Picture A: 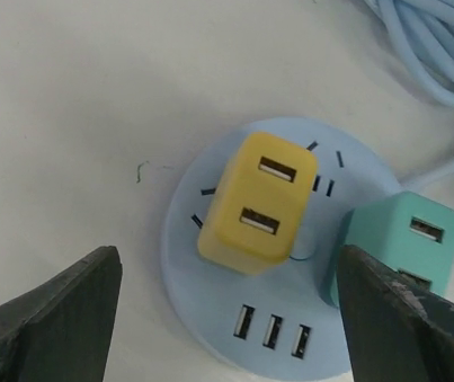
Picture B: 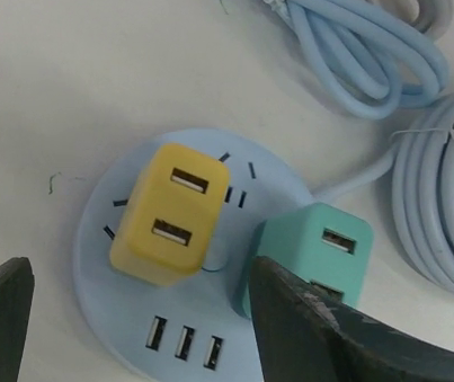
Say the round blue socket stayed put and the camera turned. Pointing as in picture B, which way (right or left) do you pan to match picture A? left
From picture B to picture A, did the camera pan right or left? left
